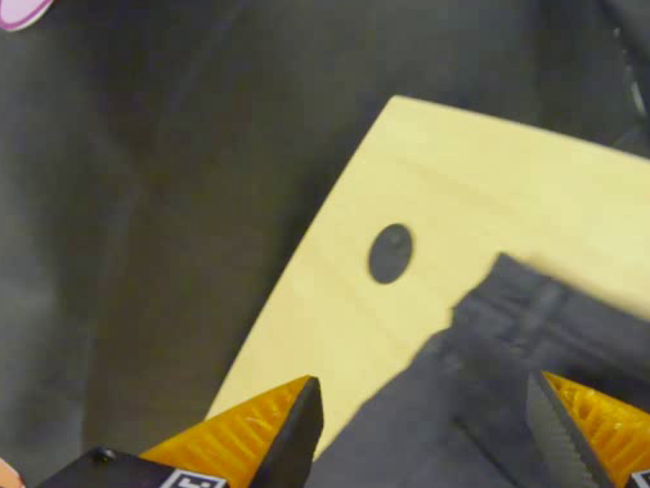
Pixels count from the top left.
### Please tell me the depth of pixel x=496, y=14 as seen from the camera. Roughly is fine. Tell me briefly.
Estimated at 44 centimeters.

### Please tell me the depth of pixel x=211, y=462 as seen from the camera. Roughly is fine. Tell me briefly.
Estimated at 9 centimeters.

### Please tell me the depth of pixel x=563, y=57 as seen from the camera. Roughly is fine. Tell me briefly.
Estimated at 52 centimeters.

### Please tell me the depth of pixel x=229, y=90 as seen from the camera. Roughly is fine. Tell me briefly.
Estimated at 39 centimeters.

### Please tell me the depth of pixel x=631, y=246 as seen from the camera. Roughly is fine. Tell me briefly.
Estimated at 18 centimeters.

### Please tell me the depth of pixel x=626, y=385 as seen from the camera. Roughly is fine. Tell me briefly.
Estimated at 14 centimeters.

